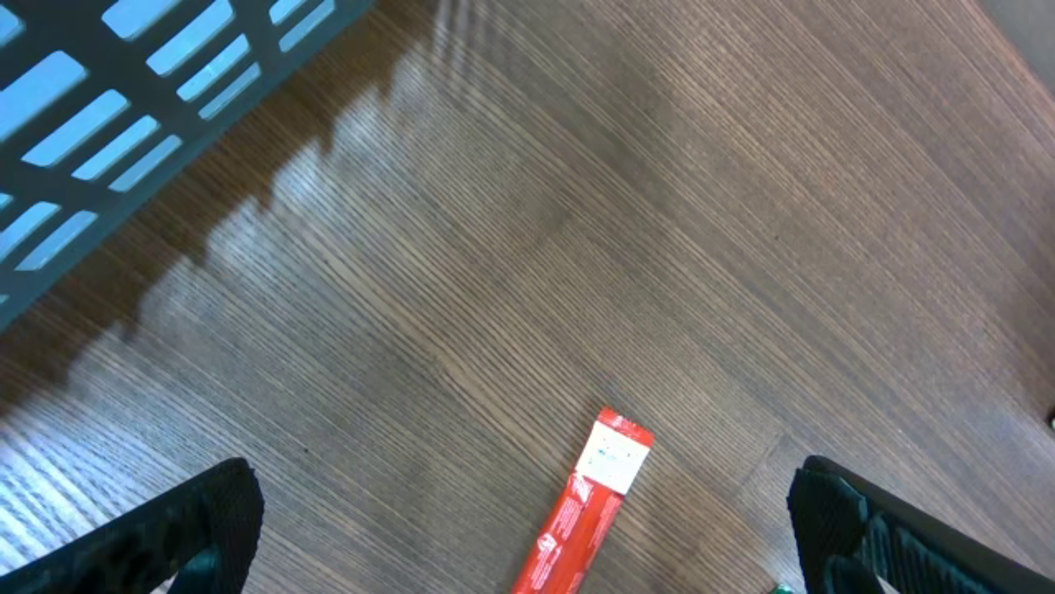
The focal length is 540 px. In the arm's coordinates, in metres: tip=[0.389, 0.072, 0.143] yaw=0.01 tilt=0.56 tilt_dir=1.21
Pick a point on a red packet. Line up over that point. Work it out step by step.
Red packet: at (617, 447)
Spot straight below the gripper: (451, 391)
Gap right in the image ≈ 0.079 m
Gap up in the image ≈ -0.028 m
Image right, in the arm's axes = (cos(yaw), sin(yaw)) = (cos(0.01), sin(0.01)) = (1.000, 0.010)
Image up, in the arm's axes = (-sin(yaw), cos(yaw)) = (-0.010, 1.000)
Move = gap right × image right + gap up × image up = 0.079 × (1.000, 0.010) + (-0.028) × (-0.010, 1.000) = (0.079, -0.027) m
Goal = tip + move = (0.389, 0.072) + (0.079, -0.027) = (0.468, 0.045) m
Distance to move = √(0.079² + (-0.027)²) = 0.083 m
Lined up to begin with (within 0.02 m)? 0.083 ≥ 0.02, so no
